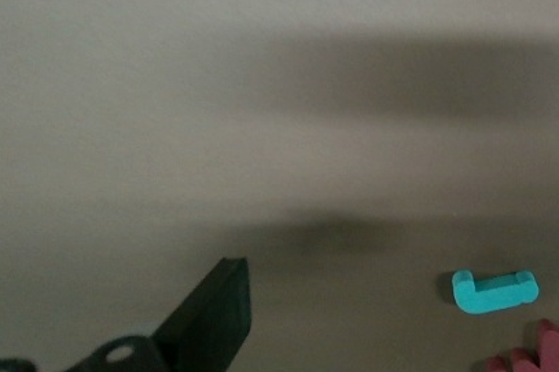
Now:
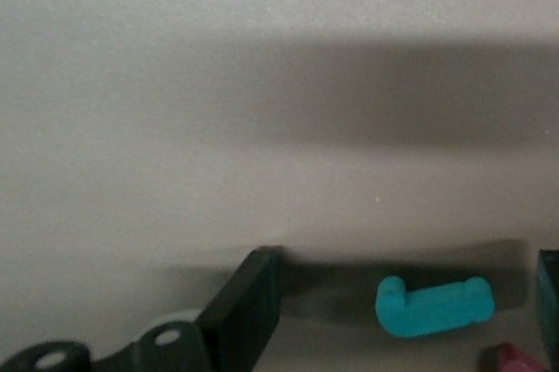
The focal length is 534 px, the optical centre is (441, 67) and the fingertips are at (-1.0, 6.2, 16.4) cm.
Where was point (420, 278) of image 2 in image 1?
[475, 265]
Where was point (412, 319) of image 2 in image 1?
[480, 300]
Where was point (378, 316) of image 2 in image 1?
[455, 297]
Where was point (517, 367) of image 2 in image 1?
[552, 335]
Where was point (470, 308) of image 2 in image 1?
[521, 293]
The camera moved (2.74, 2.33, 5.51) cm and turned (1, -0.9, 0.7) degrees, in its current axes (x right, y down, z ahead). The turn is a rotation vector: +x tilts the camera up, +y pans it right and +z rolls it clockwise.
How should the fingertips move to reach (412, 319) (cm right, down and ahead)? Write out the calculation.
In image 1: (480, 300)
Lens distortion: small
With the camera's turn undone = (480, 300) rotated by (-1, 0.9, -0.7) degrees = (492, 311)
Shift in x = 492 - 412 = 80 px
Pixels from centre = 492 - 441 = 51 px
Depth = (focal length · move right - pixels from centre · move ahead) / shift = (534 · 2.74 - 51 · 5.51) / 80 = (1463.16 - 281.01) / 80 = 1182.15 / 80 = 14.8 cm
Right of the camera = (x - centre x) · depth / focal length = (412 - 441) · 14.8 / 534 = -0.8 cm
Down from the camera = (y - centre y) · depth / focal length = (319 - 67) · 14.8 / 534 = 7.0 cm
Offset = (right, down, depth) - fingertips = (-0.8, 7.0, 14.8) - (-1.0, 6.2, 16.4) = (0.2, 0.8, -1.6) cm
Would the fingertips close on that exact spot? yes
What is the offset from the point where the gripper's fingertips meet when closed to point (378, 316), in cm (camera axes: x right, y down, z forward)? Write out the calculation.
In image 1: (455, 297)
Lens distortion: small
With the camera's turn undone = (455, 297) rotated by (-1, 0.9, -0.7) degrees = (466, 308)
Shift in x = 466 - 378 = 88 px
Pixels from centre = 466 - 441 = 25 px
Depth = (focal length · move right - pixels from centre · move ahead) / shift = (534 · 2.74 - 25 · 5.51) / 88 = (1463.16 - 137.75) / 88 = 1325.41 / 88 = 15.1 cm
Right of the camera = (x - centre x) · depth / focal length = (378 - 441) · 15.1 / 534 = -1.8 cm
Down from the camera = (y - centre y) · depth / focal length = (316 - 67) · 15.1 / 534 = 7.0 cm
Offset = (right, down, depth) - fingertips = (-1.8, 7.0, 15.1) - (-1.0, 6.2, 16.4) = (-0.8, 0.8, -1.3) cm
Would the fingertips close on that exact spot? yes
